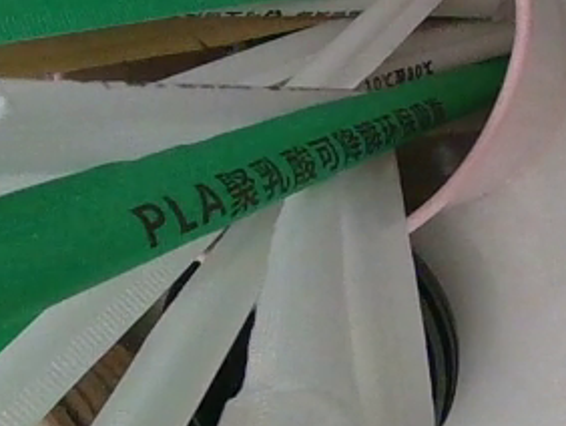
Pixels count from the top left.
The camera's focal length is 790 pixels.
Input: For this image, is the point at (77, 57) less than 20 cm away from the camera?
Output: Yes.
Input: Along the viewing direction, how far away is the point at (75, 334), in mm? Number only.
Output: 109
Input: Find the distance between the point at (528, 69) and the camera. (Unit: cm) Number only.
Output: 13.5
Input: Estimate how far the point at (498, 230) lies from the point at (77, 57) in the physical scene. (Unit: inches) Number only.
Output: 6.1
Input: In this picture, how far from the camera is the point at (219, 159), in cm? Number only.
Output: 9.9
